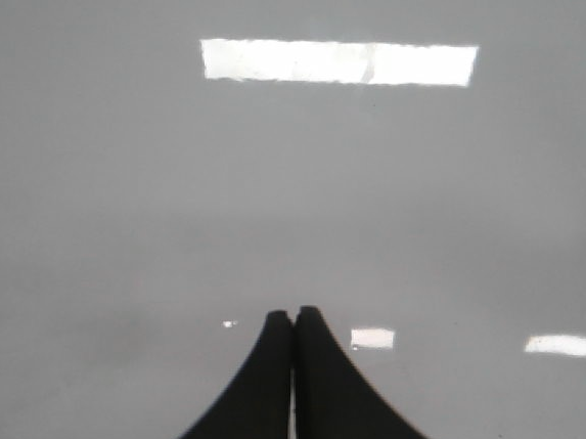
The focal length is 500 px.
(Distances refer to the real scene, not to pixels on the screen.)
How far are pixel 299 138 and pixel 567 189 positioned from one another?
0.178m

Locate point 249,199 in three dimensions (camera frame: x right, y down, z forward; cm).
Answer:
(-2.9, -1.3, 32.6)

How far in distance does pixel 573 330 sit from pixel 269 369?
11.69 inches

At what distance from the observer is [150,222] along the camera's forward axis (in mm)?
324

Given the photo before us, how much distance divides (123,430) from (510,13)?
368mm

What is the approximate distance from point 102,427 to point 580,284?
1.022ft

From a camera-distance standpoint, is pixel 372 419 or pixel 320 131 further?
pixel 320 131

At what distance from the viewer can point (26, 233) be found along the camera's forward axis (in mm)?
323

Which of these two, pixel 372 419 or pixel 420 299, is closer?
pixel 372 419

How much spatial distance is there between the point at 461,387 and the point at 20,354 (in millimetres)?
274

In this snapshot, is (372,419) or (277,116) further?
(277,116)

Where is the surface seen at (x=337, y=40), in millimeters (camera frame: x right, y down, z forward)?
(30, -121, 337)

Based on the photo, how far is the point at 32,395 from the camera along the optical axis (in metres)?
0.313

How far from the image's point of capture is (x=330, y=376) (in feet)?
0.277

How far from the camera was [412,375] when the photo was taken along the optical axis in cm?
31.6

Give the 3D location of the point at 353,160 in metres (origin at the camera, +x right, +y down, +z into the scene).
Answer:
(0.040, -0.039, 0.329)

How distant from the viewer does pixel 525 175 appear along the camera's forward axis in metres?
0.329

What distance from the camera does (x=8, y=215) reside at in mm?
324

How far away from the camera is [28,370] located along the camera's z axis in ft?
1.033

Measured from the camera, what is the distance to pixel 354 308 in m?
0.320

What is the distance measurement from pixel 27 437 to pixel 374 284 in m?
0.233
